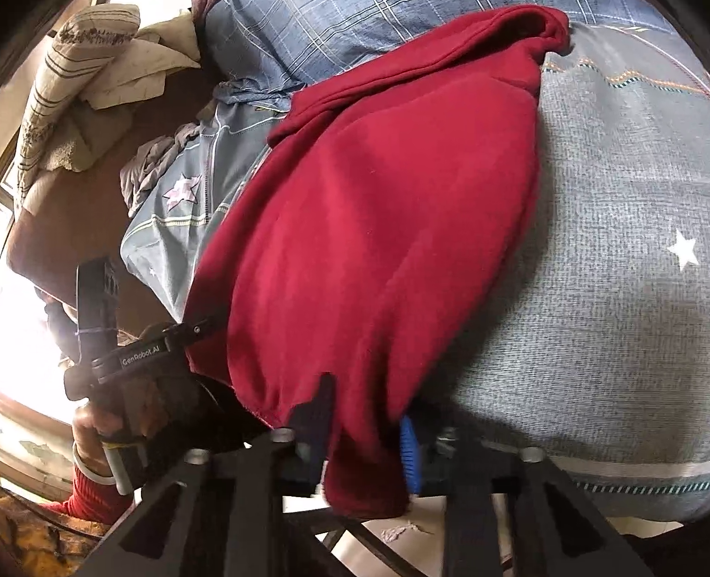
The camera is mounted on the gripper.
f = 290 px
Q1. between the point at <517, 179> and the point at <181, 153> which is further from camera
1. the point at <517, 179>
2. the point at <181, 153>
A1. 2.

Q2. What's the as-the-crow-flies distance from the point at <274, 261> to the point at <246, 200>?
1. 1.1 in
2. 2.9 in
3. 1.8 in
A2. 2.

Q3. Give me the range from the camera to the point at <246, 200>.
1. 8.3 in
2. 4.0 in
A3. 1.

